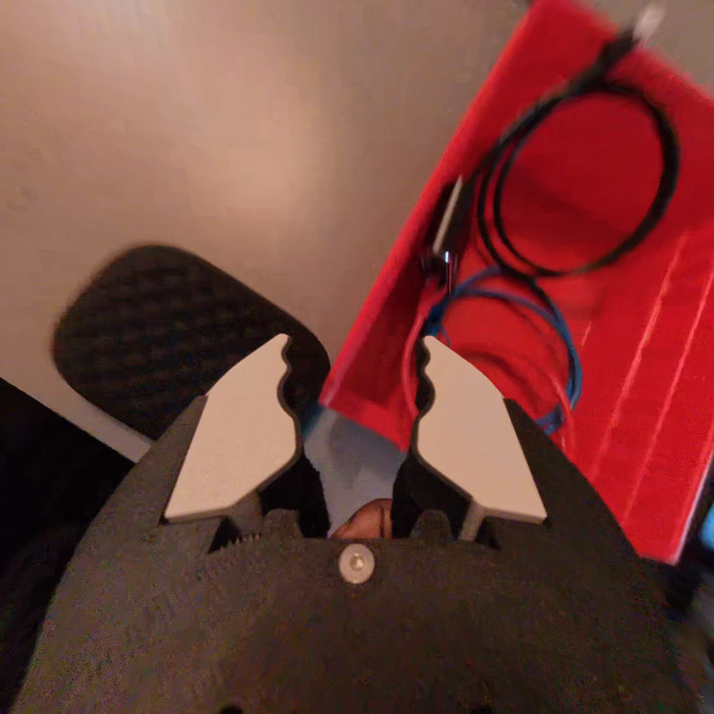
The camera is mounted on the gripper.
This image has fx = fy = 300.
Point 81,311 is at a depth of 21 centimeters.
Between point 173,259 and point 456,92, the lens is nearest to point 173,259.
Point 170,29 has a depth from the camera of 25 centimeters.
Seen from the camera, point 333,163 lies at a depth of 26 centimeters.
